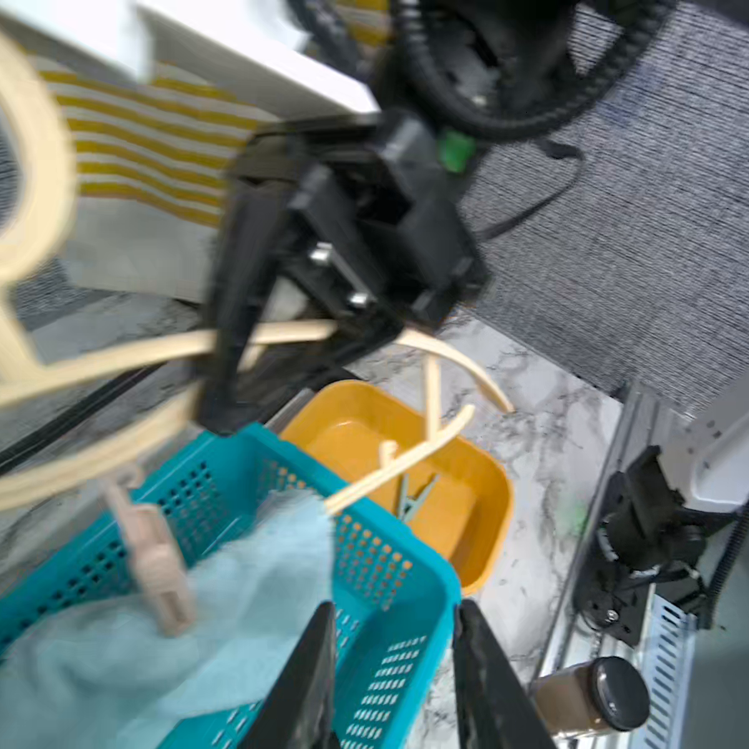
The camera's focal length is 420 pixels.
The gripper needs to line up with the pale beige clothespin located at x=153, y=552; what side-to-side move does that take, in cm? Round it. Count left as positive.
+9

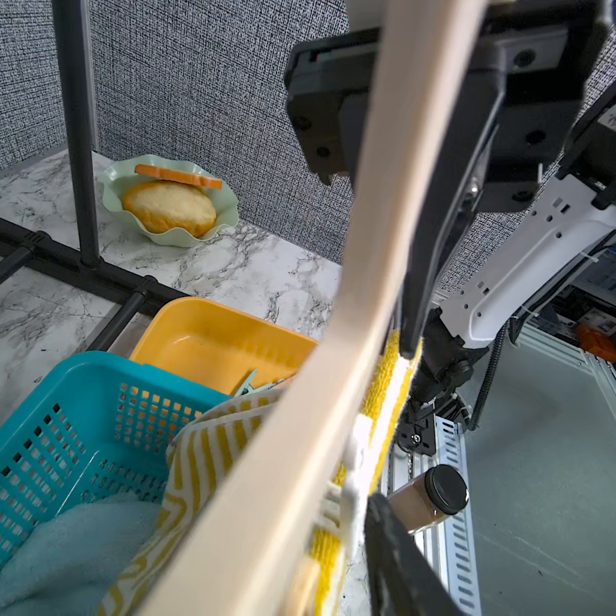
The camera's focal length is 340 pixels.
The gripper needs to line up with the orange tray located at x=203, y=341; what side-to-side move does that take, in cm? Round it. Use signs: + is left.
+12

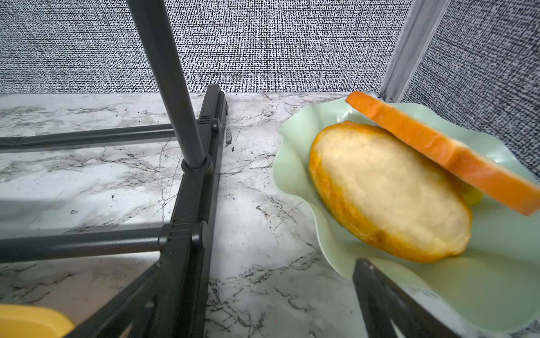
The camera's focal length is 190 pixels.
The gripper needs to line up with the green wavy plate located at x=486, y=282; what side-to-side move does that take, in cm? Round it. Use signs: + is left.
-14

